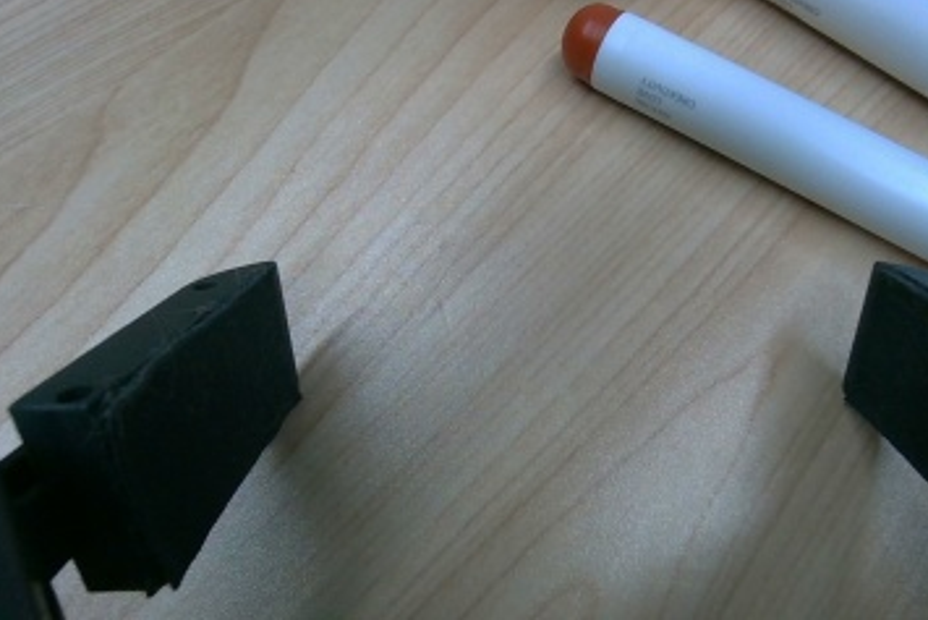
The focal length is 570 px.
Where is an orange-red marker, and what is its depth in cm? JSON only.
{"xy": [819, 155], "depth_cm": 9.7}
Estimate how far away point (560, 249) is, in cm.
10.4
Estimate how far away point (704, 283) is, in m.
0.102
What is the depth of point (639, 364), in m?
0.096
